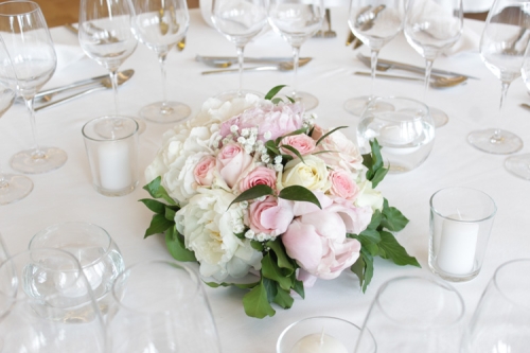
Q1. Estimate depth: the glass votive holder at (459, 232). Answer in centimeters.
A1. It's about 93.0 centimeters away.

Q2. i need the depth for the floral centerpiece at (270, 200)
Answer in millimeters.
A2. That's 900 millimeters.

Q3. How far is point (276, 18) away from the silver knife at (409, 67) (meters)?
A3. About 0.238 meters.

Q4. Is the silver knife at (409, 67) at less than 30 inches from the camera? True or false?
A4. false

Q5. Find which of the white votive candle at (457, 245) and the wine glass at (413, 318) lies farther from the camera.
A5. It would be the white votive candle.

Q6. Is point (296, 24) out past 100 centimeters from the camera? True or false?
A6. true

